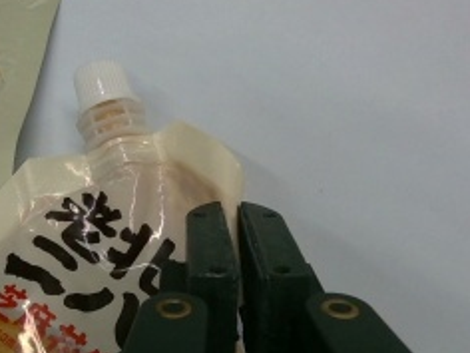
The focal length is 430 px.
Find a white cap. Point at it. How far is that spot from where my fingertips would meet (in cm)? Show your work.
Where the fingertips would meet: pixel (226, 244), depth ≈ 11.2 cm
White cap: pixel (100, 80), depth ≈ 13.3 cm
Ahead = object depth − fingertip depth = 13.3 − 11.2 = 2.1 cm
Right of the fingertips ≈ -3.7 cm
Down from the fingertips ≈ -4.9 cm
Total distance = √(ahead² + right² + down²) = √(2.1² + (-3.7)² + (-4.9)²) = 6.5 cm
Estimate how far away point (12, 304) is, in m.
0.091
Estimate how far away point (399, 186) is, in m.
0.147
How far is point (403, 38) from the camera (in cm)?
18.0
